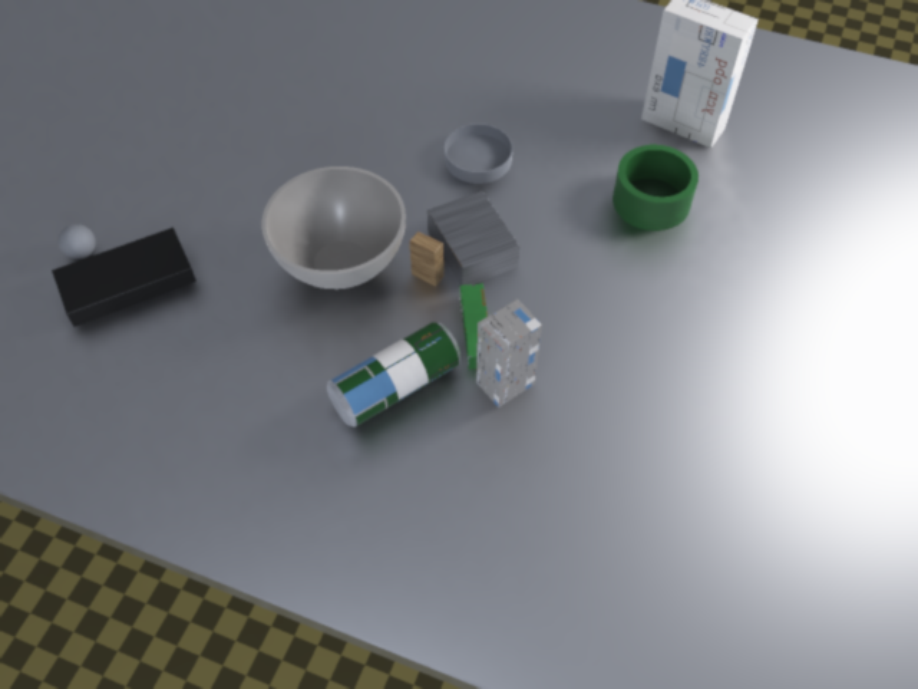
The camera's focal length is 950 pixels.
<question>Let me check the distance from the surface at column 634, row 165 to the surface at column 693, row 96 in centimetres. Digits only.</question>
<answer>11.4</answer>
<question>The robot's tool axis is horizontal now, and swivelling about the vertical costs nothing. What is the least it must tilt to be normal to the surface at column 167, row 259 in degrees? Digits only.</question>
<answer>90</answer>
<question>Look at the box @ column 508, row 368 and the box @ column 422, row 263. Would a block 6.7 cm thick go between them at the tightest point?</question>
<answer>Yes.</answer>
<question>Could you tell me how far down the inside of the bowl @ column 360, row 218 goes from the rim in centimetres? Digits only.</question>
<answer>7.4</answer>
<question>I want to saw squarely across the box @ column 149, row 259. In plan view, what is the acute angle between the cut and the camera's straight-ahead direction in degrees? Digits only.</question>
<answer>27</answer>
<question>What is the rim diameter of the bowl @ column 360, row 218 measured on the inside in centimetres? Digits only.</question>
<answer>14.6</answer>
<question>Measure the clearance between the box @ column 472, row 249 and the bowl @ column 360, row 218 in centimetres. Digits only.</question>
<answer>4.0</answer>
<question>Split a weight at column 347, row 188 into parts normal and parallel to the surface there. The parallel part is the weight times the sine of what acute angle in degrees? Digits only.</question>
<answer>69</answer>
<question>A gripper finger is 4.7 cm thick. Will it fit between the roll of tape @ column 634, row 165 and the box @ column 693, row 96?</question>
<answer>Yes.</answer>
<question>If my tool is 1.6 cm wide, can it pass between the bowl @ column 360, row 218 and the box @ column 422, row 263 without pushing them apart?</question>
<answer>No.</answer>
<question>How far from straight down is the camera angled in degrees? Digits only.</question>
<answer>34</answer>
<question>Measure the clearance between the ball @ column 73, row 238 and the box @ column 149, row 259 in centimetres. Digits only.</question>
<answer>1.2</answer>
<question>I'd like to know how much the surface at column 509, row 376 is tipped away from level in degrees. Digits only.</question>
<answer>90</answer>
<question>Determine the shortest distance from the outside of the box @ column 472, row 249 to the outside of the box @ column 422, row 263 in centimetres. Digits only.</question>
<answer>1.1</answer>
